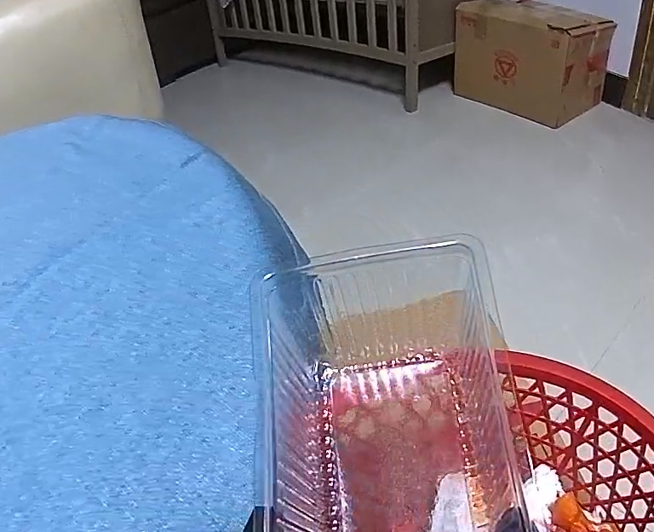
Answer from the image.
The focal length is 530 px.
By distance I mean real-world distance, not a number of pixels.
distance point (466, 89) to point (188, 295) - 184.6 cm.
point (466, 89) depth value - 188.2 cm.
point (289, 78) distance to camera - 226.3 cm.
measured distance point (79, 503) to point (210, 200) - 21.4 cm.
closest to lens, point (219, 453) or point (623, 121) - Point (219, 453).
